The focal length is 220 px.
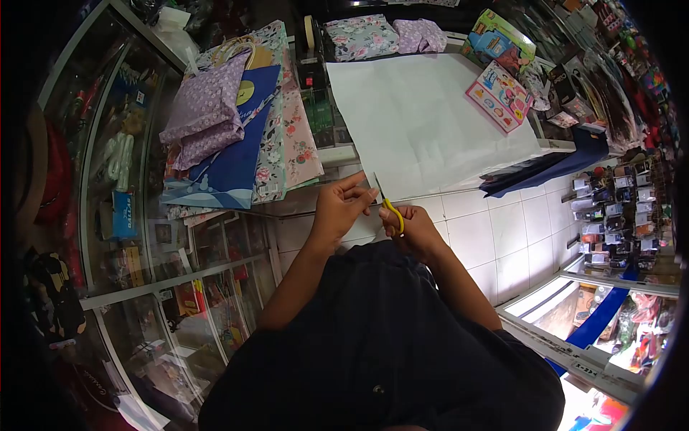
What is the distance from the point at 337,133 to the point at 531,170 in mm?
835

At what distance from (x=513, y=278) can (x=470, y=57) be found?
172.4 centimetres

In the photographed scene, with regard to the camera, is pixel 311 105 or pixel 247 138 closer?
pixel 247 138

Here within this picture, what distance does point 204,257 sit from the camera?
78.1cm

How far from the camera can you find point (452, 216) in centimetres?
146.4

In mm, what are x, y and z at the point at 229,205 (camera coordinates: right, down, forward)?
(-232, -12, 368)

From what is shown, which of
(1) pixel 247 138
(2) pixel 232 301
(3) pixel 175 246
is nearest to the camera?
(1) pixel 247 138

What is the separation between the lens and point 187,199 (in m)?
0.373

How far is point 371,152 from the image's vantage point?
0.387 m

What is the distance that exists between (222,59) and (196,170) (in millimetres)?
328

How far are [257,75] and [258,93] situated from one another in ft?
0.187

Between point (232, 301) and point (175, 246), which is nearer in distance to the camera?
point (175, 246)

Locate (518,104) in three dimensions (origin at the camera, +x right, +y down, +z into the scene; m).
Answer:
(0.382, -0.246, 0.354)

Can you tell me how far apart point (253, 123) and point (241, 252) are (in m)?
0.849

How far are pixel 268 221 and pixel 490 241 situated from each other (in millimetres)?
1602

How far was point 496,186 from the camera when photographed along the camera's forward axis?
1.085m

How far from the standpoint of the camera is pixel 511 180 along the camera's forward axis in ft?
2.969

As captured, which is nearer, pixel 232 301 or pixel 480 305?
pixel 480 305

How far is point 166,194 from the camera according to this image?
36.8 centimetres

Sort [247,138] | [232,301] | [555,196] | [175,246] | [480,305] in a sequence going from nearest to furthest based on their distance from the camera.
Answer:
1. [480,305]
2. [247,138]
3. [175,246]
4. [232,301]
5. [555,196]

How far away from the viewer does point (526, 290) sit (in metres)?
1.411

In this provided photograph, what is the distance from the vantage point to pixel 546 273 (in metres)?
1.395

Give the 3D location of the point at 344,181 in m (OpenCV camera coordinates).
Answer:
(-0.014, -0.052, 0.374)
